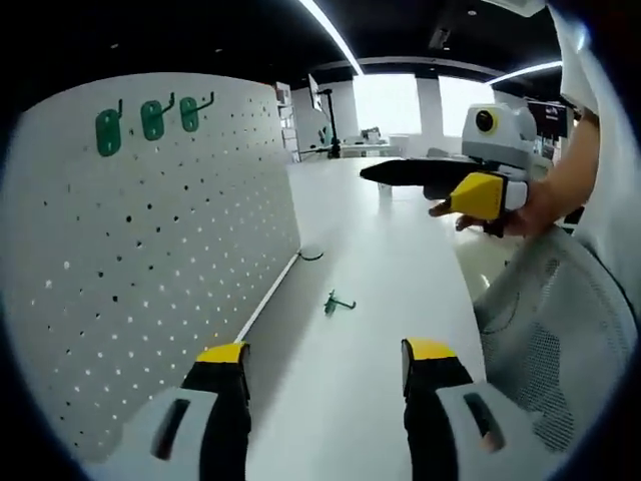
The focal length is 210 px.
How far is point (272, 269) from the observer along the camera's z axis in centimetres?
38.4

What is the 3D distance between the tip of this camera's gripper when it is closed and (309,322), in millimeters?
200

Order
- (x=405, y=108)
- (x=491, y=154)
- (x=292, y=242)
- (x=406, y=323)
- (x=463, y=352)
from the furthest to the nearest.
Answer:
(x=405, y=108)
(x=292, y=242)
(x=406, y=323)
(x=463, y=352)
(x=491, y=154)

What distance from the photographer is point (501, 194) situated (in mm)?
92

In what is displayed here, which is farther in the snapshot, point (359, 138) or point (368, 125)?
point (368, 125)

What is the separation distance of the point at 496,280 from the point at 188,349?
0.443 meters

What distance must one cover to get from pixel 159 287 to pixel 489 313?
1.411 feet

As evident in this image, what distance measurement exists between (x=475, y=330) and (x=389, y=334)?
0.137 m

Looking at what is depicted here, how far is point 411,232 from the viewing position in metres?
0.511

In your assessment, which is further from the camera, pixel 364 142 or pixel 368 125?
pixel 368 125

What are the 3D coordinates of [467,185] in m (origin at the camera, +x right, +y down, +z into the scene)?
(0.078, -0.032, 0.092)

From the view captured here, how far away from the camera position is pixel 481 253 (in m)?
1.597

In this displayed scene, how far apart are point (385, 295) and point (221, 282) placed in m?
0.255

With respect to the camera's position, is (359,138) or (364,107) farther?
(364,107)

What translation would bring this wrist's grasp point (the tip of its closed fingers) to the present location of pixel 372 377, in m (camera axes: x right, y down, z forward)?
(0.061, 0.111, 0.093)

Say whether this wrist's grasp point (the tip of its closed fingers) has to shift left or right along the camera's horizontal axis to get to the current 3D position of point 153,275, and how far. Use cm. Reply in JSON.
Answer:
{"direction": "left", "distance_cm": 16.3}

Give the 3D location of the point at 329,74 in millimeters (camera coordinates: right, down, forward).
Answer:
(131, -4176, 3969)

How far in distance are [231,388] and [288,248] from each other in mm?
388

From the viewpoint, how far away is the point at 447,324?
261 mm

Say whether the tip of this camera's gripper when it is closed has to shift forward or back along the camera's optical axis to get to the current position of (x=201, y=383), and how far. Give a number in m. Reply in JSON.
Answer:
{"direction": "back", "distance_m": 0.066}

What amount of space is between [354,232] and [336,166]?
42.04 inches

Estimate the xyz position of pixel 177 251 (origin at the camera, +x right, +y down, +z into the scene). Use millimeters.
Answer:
(-155, 6, 187)

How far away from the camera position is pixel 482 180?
9.1cm

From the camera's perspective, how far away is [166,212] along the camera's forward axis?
0.169m

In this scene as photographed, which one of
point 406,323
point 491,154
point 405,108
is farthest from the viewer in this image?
point 405,108

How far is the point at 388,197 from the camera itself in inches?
29.67

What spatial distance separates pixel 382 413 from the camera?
0.567 ft
